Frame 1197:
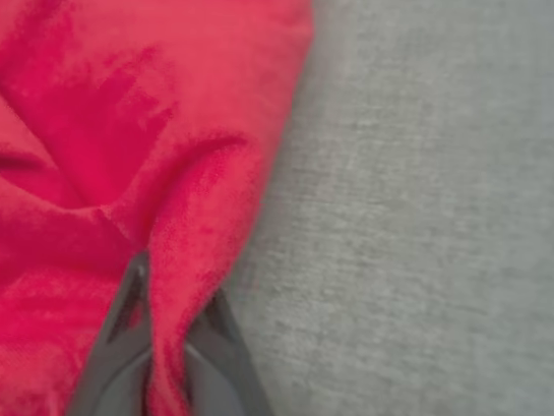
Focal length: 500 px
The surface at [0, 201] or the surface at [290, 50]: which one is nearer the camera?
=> the surface at [0, 201]
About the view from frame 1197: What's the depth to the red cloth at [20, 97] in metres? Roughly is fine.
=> about 0.11 m
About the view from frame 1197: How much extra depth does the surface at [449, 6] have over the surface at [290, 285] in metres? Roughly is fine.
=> about 0.03 m
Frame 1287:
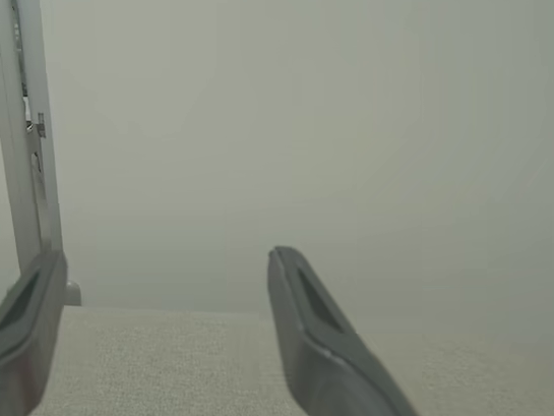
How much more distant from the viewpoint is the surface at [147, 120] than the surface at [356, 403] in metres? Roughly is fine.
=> about 0.59 m
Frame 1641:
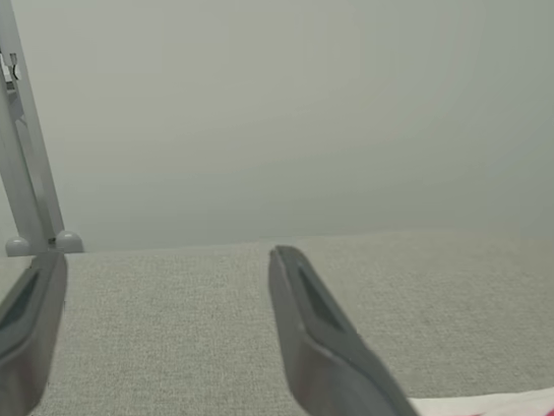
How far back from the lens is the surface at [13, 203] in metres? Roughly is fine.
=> about 0.67 m
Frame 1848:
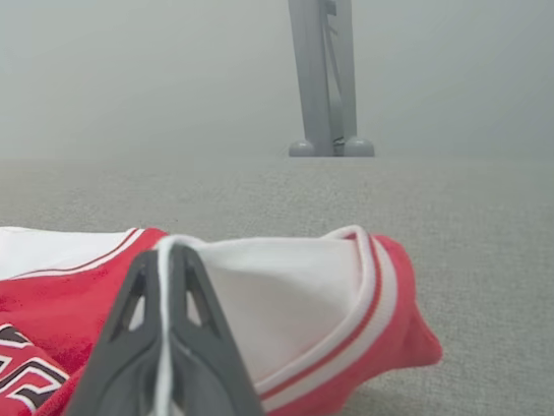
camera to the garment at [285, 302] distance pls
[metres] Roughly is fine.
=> about 0.13 m
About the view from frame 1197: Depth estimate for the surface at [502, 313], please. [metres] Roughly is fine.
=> about 0.09 m
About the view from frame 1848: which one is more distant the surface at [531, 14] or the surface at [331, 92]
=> the surface at [331, 92]
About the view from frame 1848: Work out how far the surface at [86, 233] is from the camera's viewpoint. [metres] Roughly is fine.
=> about 0.37 m
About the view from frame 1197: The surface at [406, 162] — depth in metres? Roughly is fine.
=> about 0.11 m
